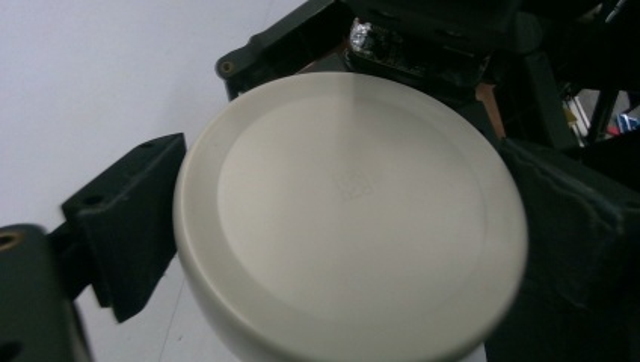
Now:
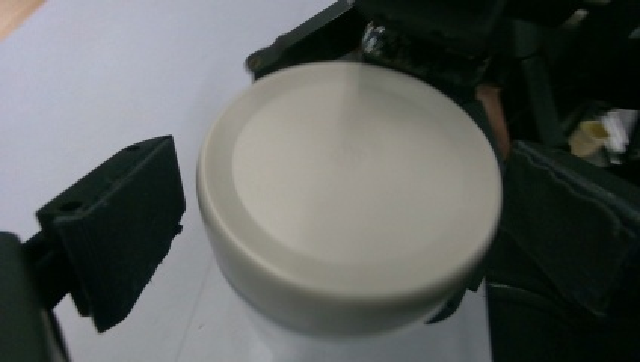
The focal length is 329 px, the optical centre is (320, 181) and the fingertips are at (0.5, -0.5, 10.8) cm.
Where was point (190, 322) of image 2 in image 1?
[168, 333]
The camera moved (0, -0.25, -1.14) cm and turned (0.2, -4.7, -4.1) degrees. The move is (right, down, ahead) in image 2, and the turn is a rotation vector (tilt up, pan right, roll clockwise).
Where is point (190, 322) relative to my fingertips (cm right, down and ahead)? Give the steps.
Match in image 1: (168, 333)
Lens distortion: small
Corrected for the turn = (168, 333) rotated by (-0.2, 4.7, 4.1) degrees = (189, 319)
Shift in y = 319 - 322 = -3 px, too small to triangulate
Estimated depth ~ 21.7 cm
Right of the camera = (x - centre x) * depth / focal length = (190 - 320) * 21.7 / 329 = -8.6 cm
Down from the camera = (y - centre y) * depth / focal length = (322 - 181) * 21.7 / 329 = 9.3 cm
From the fingertips = (right, down, depth) - fingertips = (-8.6, 9.3, 21.7) - (0.5, -0.5, 10.8) = (-9.1, 9.8, 10.9) cm
Would the fingertips close on that exact spot? no
